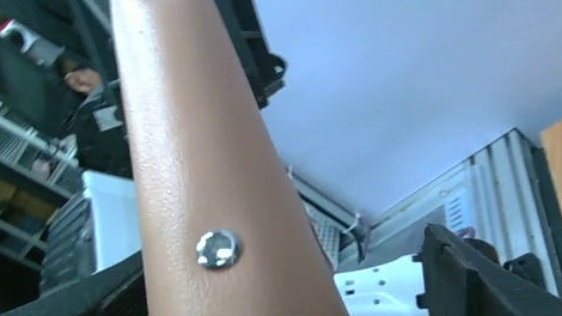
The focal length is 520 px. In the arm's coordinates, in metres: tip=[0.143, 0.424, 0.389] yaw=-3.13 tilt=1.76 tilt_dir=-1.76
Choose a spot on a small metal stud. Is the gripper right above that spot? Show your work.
Small metal stud: pixel (220, 248)
Where the gripper would land: below the picture
Error right in the picture ≈ 0.027 m
Error up in the picture ≈ -0.057 m (as if seen from straight overhead; perspective puts the point's pixel above the landing spot)
Picture right, in the arm's axes = (cos(yaw), sin(yaw)) = (cos(-3.13), sin(-3.13)) = (-1.000, -0.012)
Picture up, in the arm's axes = (-sin(yaw), cos(yaw)) = (0.012, -1.000)
Move = error right * picture right + error up * picture up = 0.027 * (-1.000, -0.012) + (-0.057) * (0.012, -1.000) = (-0.028, 0.057) m
New position = tip + move = (0.143, 0.424) + (-0.028, 0.057) = (0.115, 0.481) m
Distance to move = sqrt((-0.028)^2 + 0.057^2) = 0.064 m
Lined up (within 0.02 m)? 0.064 >= 0.02, so no
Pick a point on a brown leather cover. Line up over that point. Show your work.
Brown leather cover: pixel (213, 184)
Where the gripper would land: below the picture
Error right in the picture ≈ 0.027 m
Error up in the picture ≈ -0.046 m (as if seen from straight overhead; perspective puts the point's pixel above the landing spot)
Picture right, in the arm's axes = (cos(yaw), sin(yaw)) = (cos(-3.13), sin(-3.13)) = (-1.000, -0.012)
Picture up, in the arm's axes = (-sin(yaw), cos(yaw)) = (0.012, -1.000)
Move = error right * picture right + error up * picture up = 0.027 * (-1.000, -0.012) + (-0.046) * (0.012, -1.000) = (-0.028, 0.046) m
New position = tip + move = (0.143, 0.424) + (-0.028, 0.046) = (0.115, 0.470) m
Distance to move = sqrt((-0.028)^2 + 0.046^2) = 0.054 m
Already lined up (within 0.02 m)? 0.054 >= 0.02, so no
